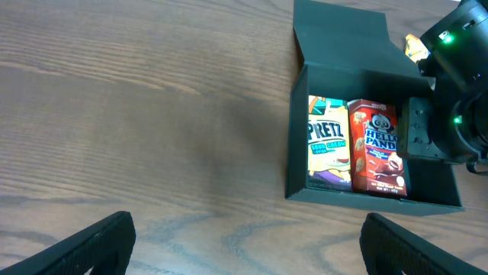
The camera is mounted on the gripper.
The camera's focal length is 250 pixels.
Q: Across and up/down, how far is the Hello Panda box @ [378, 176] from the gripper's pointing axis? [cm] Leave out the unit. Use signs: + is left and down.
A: (-17.6, 11.8)
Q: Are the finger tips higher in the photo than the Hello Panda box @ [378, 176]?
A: no
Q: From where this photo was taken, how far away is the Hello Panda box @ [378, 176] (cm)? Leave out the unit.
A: 32.7
